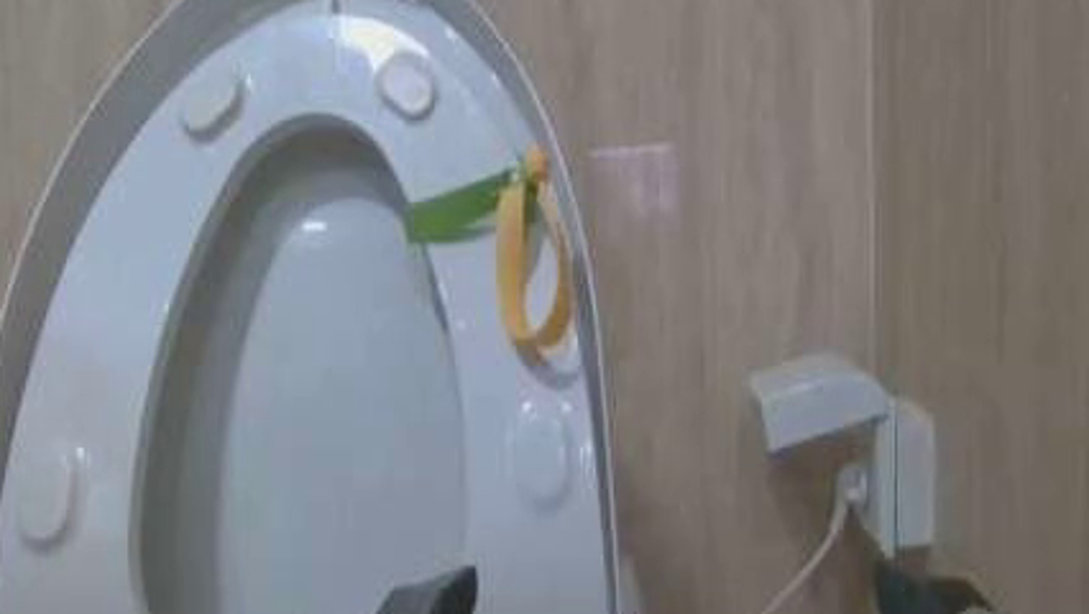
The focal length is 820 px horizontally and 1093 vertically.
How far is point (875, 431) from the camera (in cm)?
75.0
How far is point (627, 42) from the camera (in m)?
0.844
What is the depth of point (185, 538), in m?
0.536
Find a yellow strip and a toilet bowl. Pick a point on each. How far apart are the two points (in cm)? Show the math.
Yellow strip: pixel (532, 182), depth ≈ 51.9 cm
Toilet bowl: pixel (267, 413), depth ≈ 56.5 cm
Gap across the image ≈ 22.1 cm
Depth gap = 56.5 - 51.9 = 4.6 cm
Total distance = sqrt(gap across the image^2 + depth gap^2) = sqrt(22.1^2 + 4.6^2) = 22.6 cm
